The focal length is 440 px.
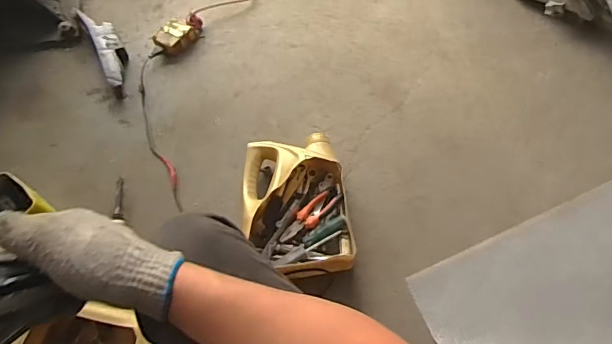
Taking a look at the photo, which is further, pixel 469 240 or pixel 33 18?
pixel 33 18

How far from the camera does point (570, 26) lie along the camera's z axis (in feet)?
3.853

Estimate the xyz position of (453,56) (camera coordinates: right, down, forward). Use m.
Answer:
(0.399, -0.311, 1.133)

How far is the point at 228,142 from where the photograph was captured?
103.5cm

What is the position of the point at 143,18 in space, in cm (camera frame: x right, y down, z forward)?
(-42.5, -41.4, 121.2)

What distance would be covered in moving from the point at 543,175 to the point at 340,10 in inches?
27.20

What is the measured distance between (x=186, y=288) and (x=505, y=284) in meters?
0.708

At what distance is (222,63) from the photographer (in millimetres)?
1135

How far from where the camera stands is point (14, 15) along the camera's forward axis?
3.677ft

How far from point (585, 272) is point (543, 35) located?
648mm

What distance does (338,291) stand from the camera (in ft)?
2.908

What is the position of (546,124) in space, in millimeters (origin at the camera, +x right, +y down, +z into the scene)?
(586, -116, 1008)

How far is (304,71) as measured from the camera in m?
1.108

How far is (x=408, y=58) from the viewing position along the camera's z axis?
1.136 metres

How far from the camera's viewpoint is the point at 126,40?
3.770 feet

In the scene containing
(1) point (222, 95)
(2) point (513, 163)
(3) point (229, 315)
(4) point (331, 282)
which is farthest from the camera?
(1) point (222, 95)

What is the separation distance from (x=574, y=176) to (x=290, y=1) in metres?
0.866

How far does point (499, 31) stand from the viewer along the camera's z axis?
1.161m

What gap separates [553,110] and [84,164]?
111.2 cm

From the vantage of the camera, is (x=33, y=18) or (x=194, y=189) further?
(x=33, y=18)

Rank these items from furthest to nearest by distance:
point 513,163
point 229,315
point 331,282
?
point 513,163
point 331,282
point 229,315

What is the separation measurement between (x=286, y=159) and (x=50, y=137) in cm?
54.7

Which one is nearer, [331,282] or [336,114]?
[331,282]
